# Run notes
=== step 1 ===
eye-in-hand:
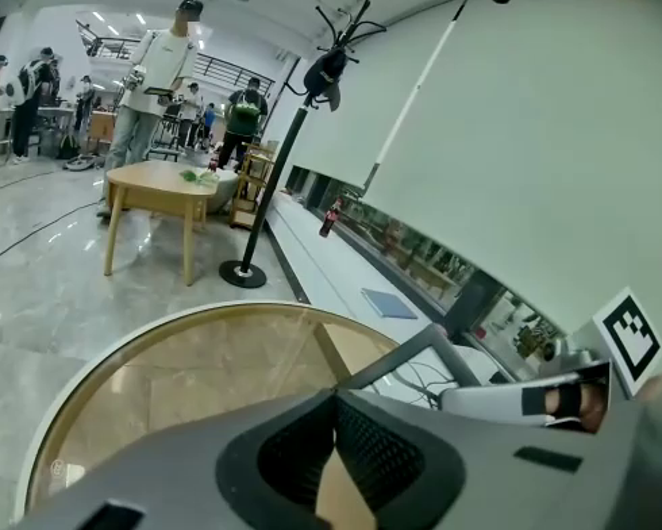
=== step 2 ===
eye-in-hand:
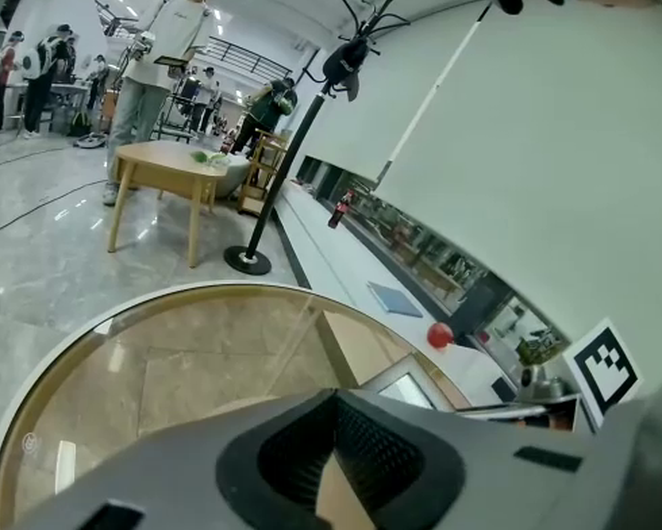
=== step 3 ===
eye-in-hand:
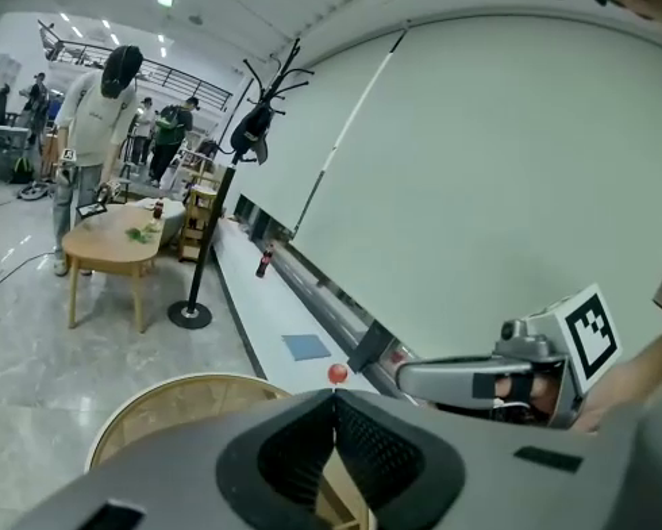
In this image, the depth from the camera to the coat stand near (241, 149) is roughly nine hundred sixty-six millimetres.
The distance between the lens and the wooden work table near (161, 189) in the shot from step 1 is six hundred thirty-five millimetres.
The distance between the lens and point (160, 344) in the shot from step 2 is one hundred ninety-seven millimetres.
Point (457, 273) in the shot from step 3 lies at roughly six hundred twenty-two millimetres from the camera.
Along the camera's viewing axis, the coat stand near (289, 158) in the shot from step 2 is nine hundred eighty-four millimetres out.
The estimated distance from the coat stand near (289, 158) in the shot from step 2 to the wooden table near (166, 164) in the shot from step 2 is five hundred fifty-eight millimetres.
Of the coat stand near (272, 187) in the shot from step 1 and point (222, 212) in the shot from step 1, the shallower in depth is the coat stand near (272, 187) in the shot from step 1.
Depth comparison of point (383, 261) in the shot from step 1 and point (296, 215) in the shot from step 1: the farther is point (296, 215) in the shot from step 1.
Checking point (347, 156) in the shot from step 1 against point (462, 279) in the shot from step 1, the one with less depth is point (462, 279) in the shot from step 1.
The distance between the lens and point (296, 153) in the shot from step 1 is two thousand four hundred twenty-nine millimetres.
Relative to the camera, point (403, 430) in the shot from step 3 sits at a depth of fifty-seven millimetres.
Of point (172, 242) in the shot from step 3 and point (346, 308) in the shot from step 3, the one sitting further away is point (172, 242) in the shot from step 3.
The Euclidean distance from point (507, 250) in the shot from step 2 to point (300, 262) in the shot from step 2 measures one thousand eighty-two millimetres.
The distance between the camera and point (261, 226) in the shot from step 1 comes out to one thousand one hundred twenty-one millimetres.
